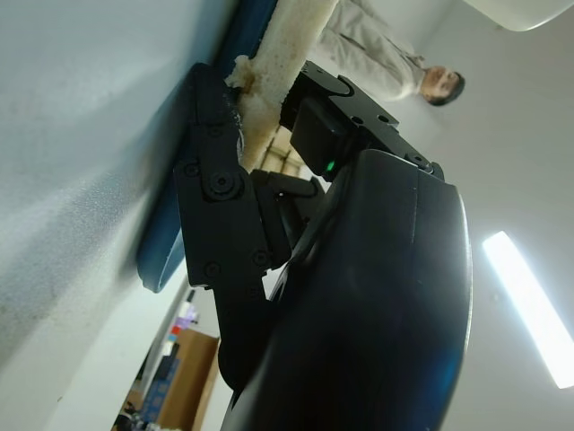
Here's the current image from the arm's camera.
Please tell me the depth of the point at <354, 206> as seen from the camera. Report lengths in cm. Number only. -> 6
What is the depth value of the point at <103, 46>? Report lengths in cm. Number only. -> 5
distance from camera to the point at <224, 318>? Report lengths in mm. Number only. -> 69
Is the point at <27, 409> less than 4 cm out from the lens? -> No
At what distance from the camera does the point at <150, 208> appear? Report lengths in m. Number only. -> 0.12
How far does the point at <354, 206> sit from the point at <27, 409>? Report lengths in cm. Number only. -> 12
